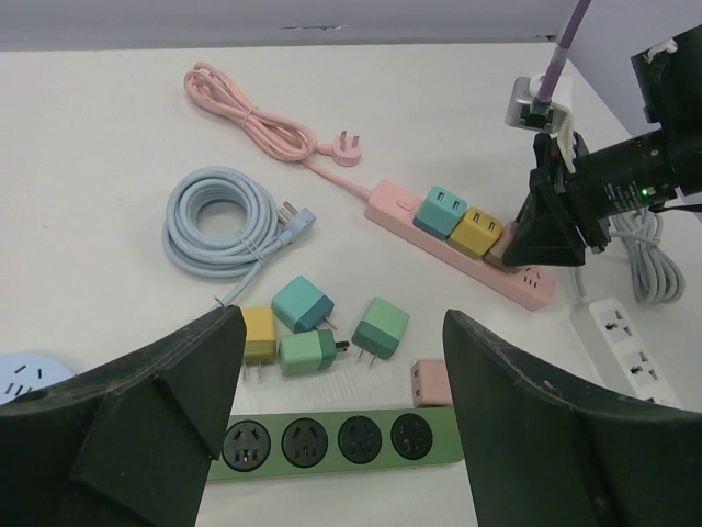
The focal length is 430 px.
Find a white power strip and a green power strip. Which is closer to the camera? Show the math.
White power strip: at (625, 362), depth ≈ 44.5 cm
Green power strip: at (274, 445), depth ≈ 32.9 cm
Compare the depths: 32.9 < 44.5
Closer to the camera: green power strip
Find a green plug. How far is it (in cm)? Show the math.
Pixel: (381, 328)
Endpoints: (369, 352), (394, 305)
Size in pixels = sqrt((394 - 369)^2 + (352 - 305)^2) = 53 px
Real size ≈ 5.0 cm
Depth = focal length * real size / size in pixels = 430 * 5.0 / 53 = 40.6 cm
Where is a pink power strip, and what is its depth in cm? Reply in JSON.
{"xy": [391, 208], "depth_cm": 47.0}
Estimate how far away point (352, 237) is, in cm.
47.4
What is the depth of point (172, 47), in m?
0.567
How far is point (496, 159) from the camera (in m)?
0.596
